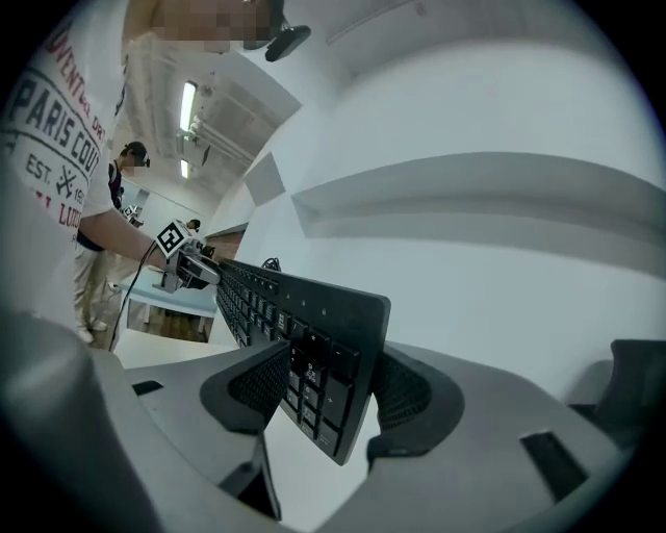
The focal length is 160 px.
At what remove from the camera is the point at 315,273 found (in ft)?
2.138

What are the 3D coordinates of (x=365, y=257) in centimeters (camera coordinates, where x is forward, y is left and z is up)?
(52.9, -11.5, 2.1)

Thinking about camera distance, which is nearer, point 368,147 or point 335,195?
point 368,147

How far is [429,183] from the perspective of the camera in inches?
15.24

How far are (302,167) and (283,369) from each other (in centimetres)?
84.8

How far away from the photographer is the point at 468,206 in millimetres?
356

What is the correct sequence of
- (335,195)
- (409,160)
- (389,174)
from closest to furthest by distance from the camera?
(409,160), (389,174), (335,195)

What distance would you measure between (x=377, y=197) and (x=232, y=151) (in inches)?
112.99

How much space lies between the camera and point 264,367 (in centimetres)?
7.6

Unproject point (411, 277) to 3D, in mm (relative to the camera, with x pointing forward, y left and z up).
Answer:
(412, -222, -38)

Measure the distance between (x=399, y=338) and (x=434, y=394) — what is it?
0.387 meters

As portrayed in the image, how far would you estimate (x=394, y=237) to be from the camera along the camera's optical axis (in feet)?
1.582

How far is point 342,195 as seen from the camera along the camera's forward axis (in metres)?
0.592

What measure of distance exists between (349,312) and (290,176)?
30.69 inches

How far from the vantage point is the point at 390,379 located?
7.2 centimetres

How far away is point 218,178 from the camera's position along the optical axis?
3.224 metres

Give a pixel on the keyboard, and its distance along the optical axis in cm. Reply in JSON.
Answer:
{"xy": [313, 345], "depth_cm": 9.8}

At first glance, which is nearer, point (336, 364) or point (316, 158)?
point (336, 364)
